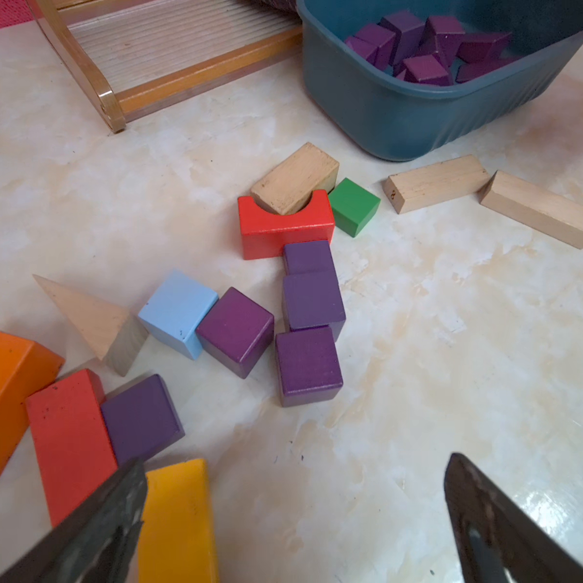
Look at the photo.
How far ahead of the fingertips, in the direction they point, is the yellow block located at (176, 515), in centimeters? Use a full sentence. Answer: Looking down the gripper's axis, the fingertips are behind the yellow block located at (176, 515) by 2.0 centimeters.
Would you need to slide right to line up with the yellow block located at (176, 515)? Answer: nope
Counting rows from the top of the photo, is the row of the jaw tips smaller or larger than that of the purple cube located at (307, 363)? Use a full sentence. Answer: The row number is larger for the jaw tips.
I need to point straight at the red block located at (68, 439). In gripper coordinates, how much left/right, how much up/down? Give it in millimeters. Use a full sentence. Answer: The alignment correction needed for the red block located at (68, 439) in the gripper's frame is 102 millimeters to the left and 39 millimeters down.
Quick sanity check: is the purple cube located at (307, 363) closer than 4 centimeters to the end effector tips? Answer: nope
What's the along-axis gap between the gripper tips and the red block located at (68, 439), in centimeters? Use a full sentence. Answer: Along the tool axis, the red block located at (68, 439) sits beyond the tool tip by 4.2 centimeters.
